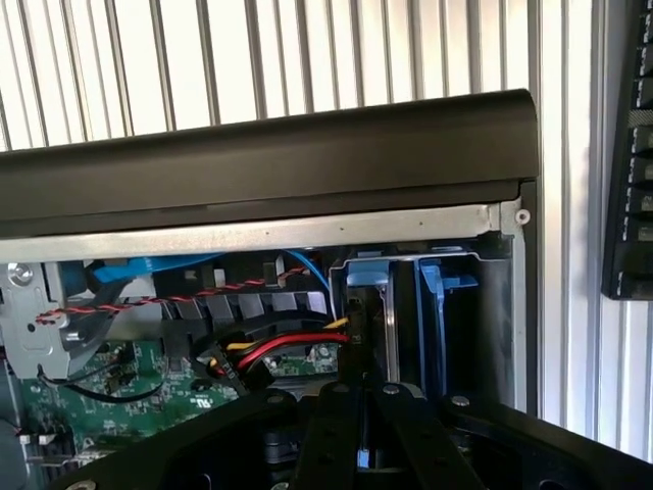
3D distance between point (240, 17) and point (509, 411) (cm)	32.3
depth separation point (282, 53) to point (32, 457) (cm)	6.9
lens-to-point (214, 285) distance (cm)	22.2
